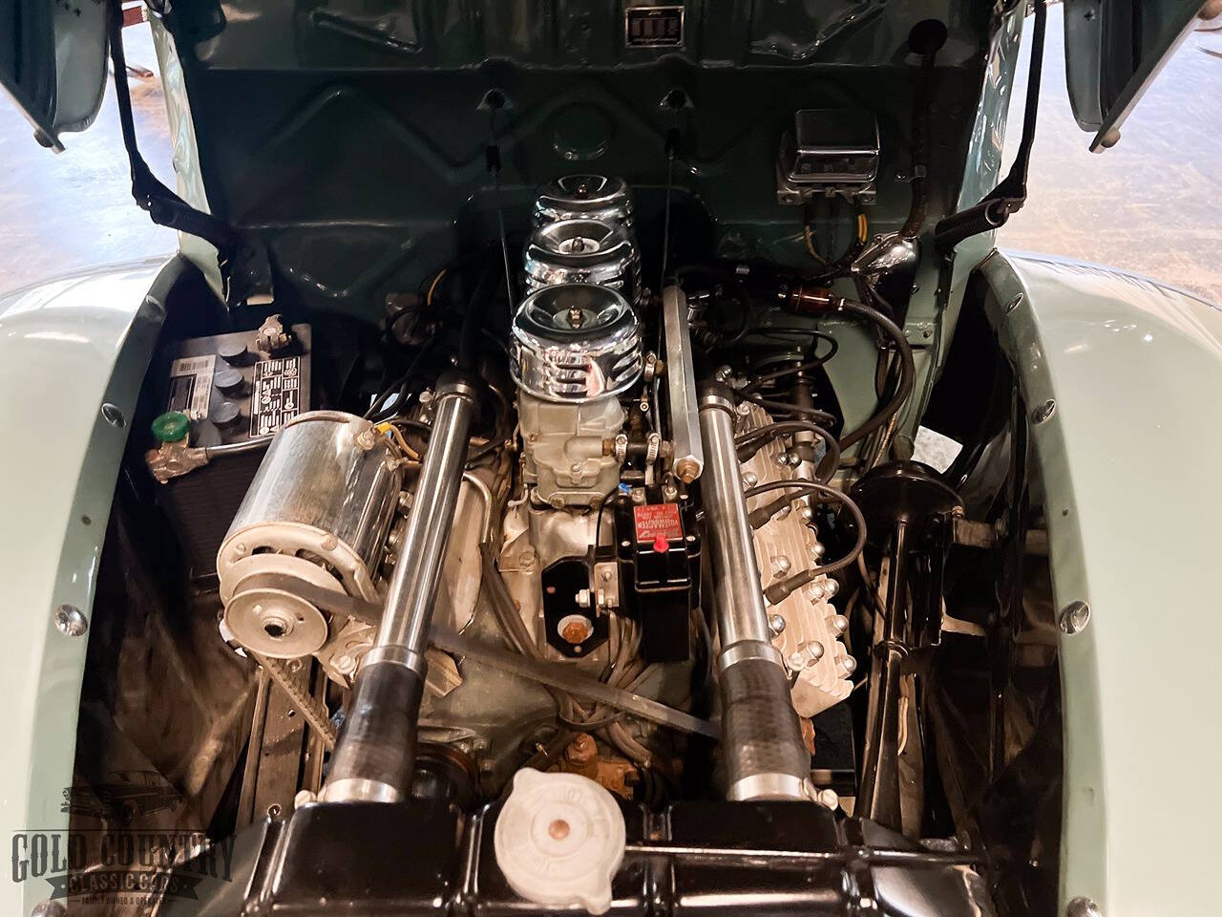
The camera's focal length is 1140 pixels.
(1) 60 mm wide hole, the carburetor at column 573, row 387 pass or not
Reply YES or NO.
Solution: NO
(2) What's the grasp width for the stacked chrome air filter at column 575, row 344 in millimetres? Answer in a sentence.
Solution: That'd be about 107 mm.
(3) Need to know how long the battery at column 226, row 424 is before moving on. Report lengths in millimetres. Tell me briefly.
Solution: Around 257 mm, longest side.
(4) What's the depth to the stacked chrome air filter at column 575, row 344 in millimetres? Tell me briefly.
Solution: 922 mm.
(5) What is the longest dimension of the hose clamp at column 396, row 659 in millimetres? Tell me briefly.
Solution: Somewhere around 46 mm.
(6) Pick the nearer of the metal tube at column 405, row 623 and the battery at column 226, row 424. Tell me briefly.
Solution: Closer: the metal tube
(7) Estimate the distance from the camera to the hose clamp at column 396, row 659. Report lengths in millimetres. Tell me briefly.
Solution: Maybe 825 mm.
